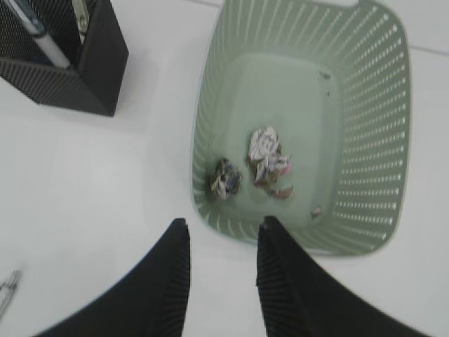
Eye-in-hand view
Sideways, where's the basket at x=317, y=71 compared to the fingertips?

10.3 centimeters right

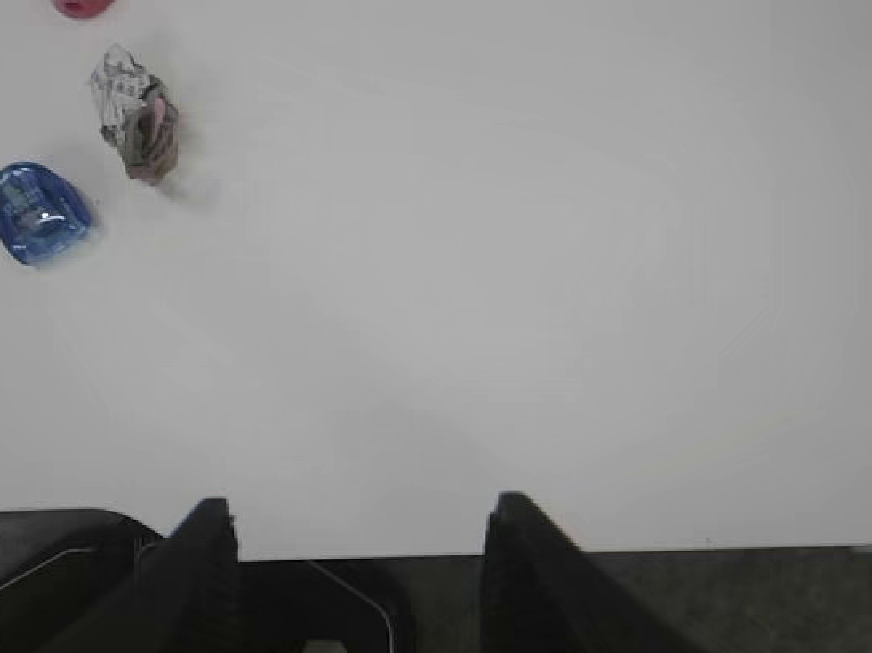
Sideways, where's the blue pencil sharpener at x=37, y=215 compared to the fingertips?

13.2 centimeters left

